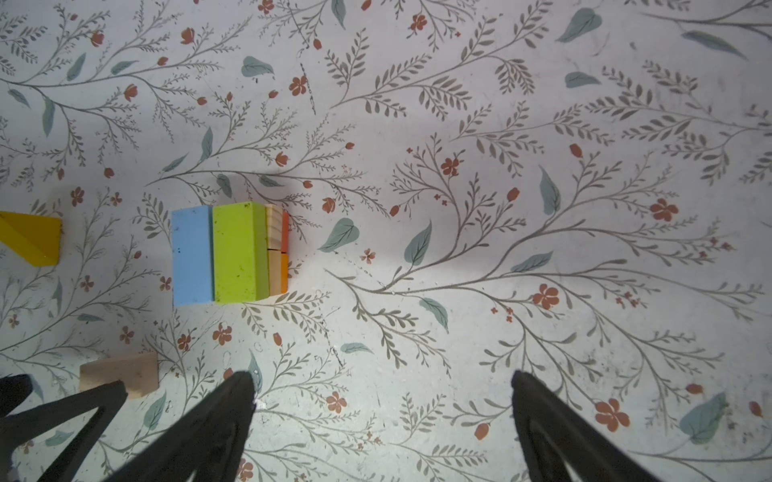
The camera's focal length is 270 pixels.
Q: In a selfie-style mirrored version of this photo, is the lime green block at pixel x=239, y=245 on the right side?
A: yes
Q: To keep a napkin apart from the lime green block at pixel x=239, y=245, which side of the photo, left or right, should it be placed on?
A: right
